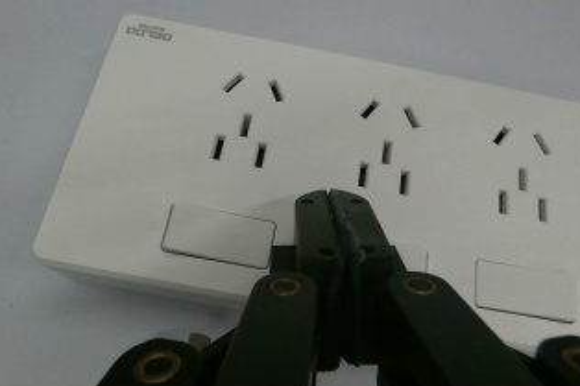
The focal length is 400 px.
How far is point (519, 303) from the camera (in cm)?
11.3
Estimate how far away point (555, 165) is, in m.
0.128
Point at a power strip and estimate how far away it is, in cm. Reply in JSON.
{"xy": [525, 187], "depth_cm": 12.5}
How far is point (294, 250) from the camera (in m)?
0.090
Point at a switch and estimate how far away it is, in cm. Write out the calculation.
Position in the image: (213, 235)
Endpoints: (214, 259), (224, 210)
Size in pixels = sqrt((224 - 214)^2 + (259 - 210)^2) = 50 px
Physical size ≈ 1.4 cm
Depth = focal length * physical size / size in pixels = 400 * 1.4 / 50 = 11.2 cm
